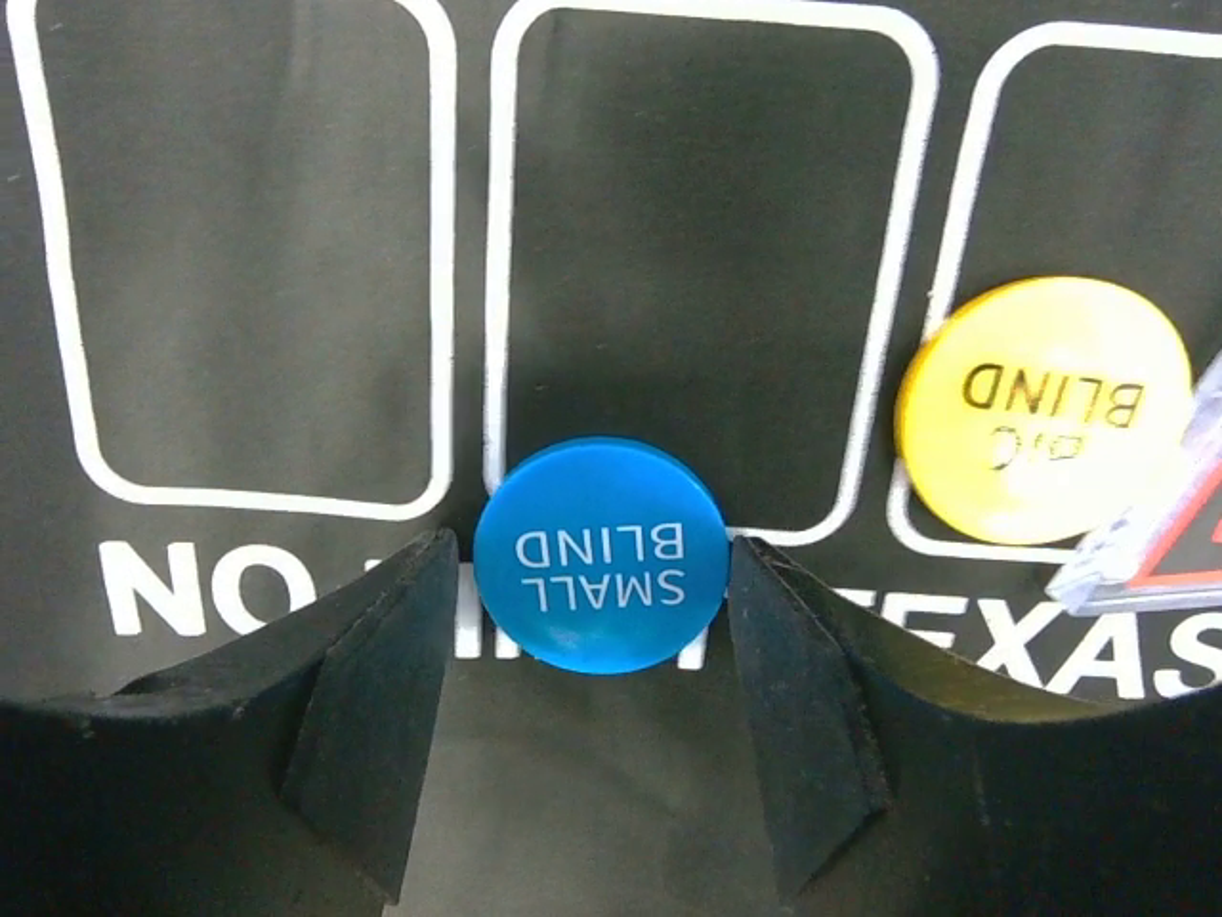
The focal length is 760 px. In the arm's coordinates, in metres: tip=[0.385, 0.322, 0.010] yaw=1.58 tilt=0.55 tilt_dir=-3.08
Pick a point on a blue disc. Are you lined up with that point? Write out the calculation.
Blue disc: at (600, 535)
Spot straight below the gripper: (592, 550)
Offset right in the picture ≈ 0.002 m
Offset up in the picture ≈ 0.007 m
Picture right, in the arm's axes = (cos(yaw), sin(yaw)) = (cos(1.58), sin(1.58)) = (-0.009, 1.000)
Picture up, in the arm's axes = (-sin(yaw), cos(yaw)) = (-1.000, -0.009)
Move = offset right · picture right + offset up · picture up = 0.002 · (-0.009, 1.000) + 0.007 · (-1.000, -0.009) = (-0.007, 0.002) m
Target = tip + move = (0.385, 0.322) + (-0.007, 0.002) = (0.378, 0.324) m
Distance to move = √((-0.007)² + 0.002²) = 0.007 m
Lined up (within 0.02 m)? 0.007 < 0.02, so yes
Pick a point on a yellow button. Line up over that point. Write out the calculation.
Yellow button: at (1045, 402)
Spot straight below the gripper: (592, 550)
Offset right in the picture ≈ 0.081 m
Offset up in the picture ≈ 0.033 m
Picture right, in the arm's axes = (cos(yaw), sin(yaw)) = (cos(1.58), sin(1.58)) = (-0.009, 1.000)
Picture up, in the arm's axes = (-sin(yaw), cos(yaw)) = (-1.000, -0.009)
Move = offset right · picture right + offset up · picture up = 0.081 · (-0.009, 1.000) + 0.033 · (-1.000, -0.009) = (-0.034, 0.081) m
Target = tip + move = (0.385, 0.322) + (-0.034, 0.081) = (0.351, 0.403) m
Distance to move = √((-0.034)² + 0.081²) = 0.088 m
Lined up before moving (within 0.02 m)? 0.088 ≥ 0.02, so no
